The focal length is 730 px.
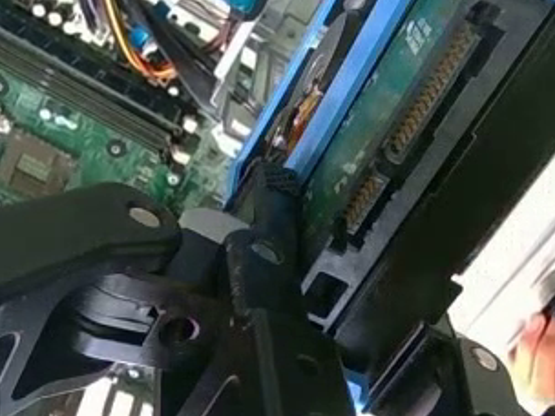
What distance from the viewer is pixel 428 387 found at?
122 millimetres

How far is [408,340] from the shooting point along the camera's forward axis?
0.132 m

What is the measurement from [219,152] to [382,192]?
32.6 cm

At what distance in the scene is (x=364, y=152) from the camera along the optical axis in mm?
128

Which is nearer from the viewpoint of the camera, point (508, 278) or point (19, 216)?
point (19, 216)

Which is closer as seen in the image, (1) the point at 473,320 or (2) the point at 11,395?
(2) the point at 11,395

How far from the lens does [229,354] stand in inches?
3.79

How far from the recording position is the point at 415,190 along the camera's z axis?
121mm

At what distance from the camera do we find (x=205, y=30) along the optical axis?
0.364m

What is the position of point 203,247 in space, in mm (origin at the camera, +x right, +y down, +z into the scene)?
(-12, 6, 118)

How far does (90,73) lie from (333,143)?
29.1 cm

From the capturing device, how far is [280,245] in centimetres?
12.4

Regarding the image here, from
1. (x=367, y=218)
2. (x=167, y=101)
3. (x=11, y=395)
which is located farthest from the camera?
(x=167, y=101)

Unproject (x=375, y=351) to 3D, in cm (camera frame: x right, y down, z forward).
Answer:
(1.8, 2.7, 13.4)

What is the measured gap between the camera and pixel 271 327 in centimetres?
9.3

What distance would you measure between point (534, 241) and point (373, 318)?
1.283 feet

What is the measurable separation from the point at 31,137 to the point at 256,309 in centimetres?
37.7

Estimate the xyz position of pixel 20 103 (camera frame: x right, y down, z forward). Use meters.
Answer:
(-0.150, -0.061, 0.433)

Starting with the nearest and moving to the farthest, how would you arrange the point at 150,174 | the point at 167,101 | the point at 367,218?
1. the point at 367,218
2. the point at 167,101
3. the point at 150,174

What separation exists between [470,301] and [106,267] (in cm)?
44.7

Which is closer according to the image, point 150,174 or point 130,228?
point 130,228

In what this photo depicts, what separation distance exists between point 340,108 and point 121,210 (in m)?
0.056

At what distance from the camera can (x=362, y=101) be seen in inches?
5.58
